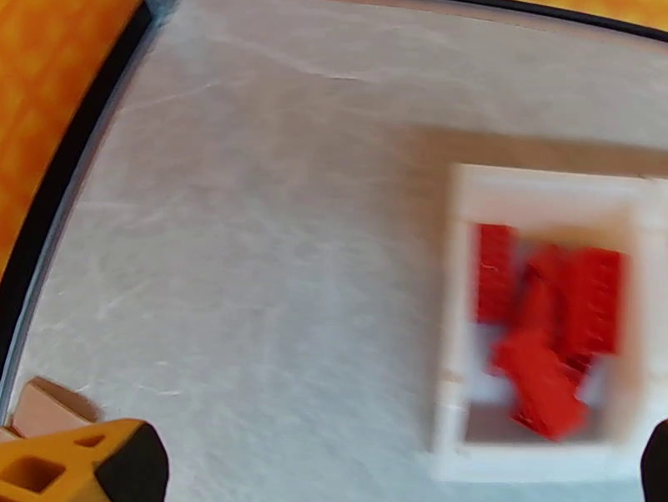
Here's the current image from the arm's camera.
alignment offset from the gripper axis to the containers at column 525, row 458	right 9 cm and down 18 cm
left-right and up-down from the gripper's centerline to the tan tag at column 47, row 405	left 23 cm and down 20 cm
